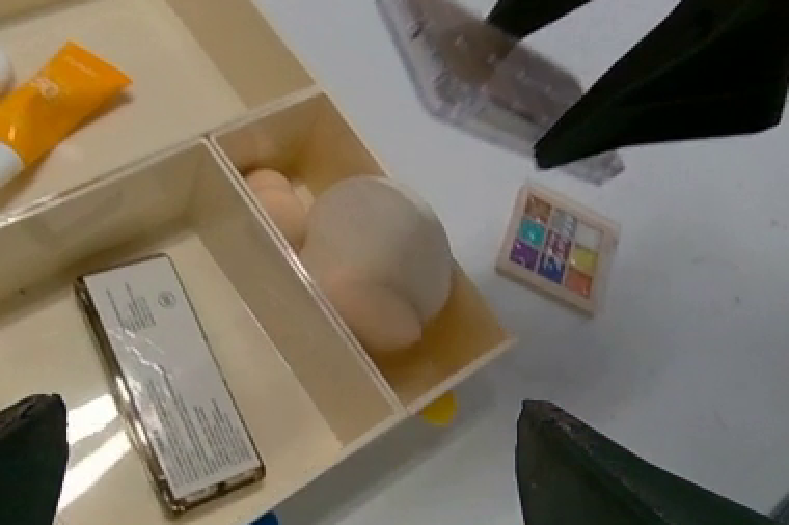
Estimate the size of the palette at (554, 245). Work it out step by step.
Physical size ~ 7.0 cm
Opposite edges: (509, 225), (608, 269)
Size in pixels = sqrt((608 - 509)**2 + (269 - 225)**2) = 108 px
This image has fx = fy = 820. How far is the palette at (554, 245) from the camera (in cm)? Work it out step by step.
Depth = focal length * physical size / size in pixels = 820 * 7.0 / 108 = 53.1 cm
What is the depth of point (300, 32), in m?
0.538
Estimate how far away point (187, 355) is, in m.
0.406
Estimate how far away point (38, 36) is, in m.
0.476
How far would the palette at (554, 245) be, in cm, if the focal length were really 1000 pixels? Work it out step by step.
Depth = focal length * physical size / size in pixels = 1000 * 7.0 / 108 = 64.8 cm
